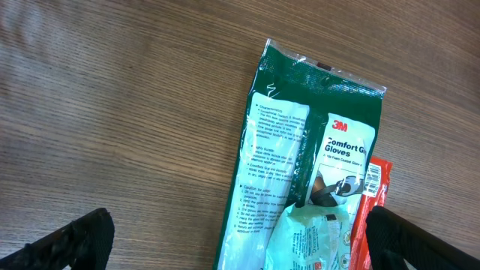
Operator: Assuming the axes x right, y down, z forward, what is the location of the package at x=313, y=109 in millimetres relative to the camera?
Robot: 63, -23, 212
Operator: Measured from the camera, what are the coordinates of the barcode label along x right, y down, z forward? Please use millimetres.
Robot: 130, 36, 238
